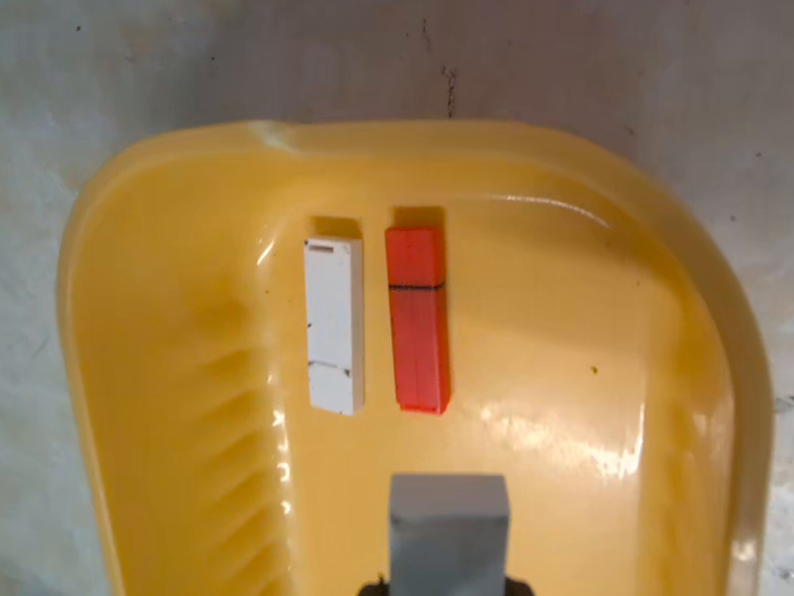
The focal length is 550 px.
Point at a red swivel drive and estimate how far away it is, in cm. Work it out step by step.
Location: (416, 253)
Edge pixels: (413, 228), (426, 412)
Apparent span = √((426 − 413)² + (412 − 228)²) = 184 px
True span ≈ 5.2 cm
Distance from the camera = focal length × true span / apparent span = 550 × 5.2 / 184 = 15.5 cm
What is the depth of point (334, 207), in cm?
17.3
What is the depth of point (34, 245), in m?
0.237
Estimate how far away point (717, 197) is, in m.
0.138
